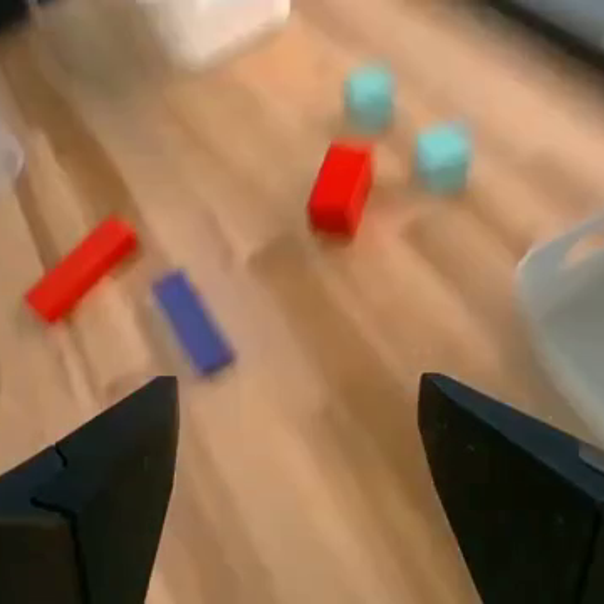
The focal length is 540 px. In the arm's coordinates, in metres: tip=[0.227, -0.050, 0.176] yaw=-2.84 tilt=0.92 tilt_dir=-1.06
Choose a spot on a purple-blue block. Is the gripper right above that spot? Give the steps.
Purple-blue block: pixel (200, 336)
Where the gripper would land: (378, 533)
Error right in the image ≈ -0.094 m
Error up in the image ≈ 0.114 m
Image right, in the arm's axes = (cos(yaw), sin(yaw)) = (cos(-2.84), sin(-2.84)) = (-0.955, -0.297)
Image up, in the arm's axes = (-sin(yaw), cos(yaw)) = (0.297, -0.955)
Move = error right × image right + error up × image up = -0.094 × (-0.955, -0.297) + 0.114 × (0.297, -0.955) = (0.124, -0.081) m
Target = tip + move = (0.227, -0.050) + (0.124, -0.081) = (0.351, -0.131) m
Distance to move = √(0.124² + (-0.081)²) = 0.148 m
Lined up (within 0.02 m)? 0.148 ≥ 0.02, so no
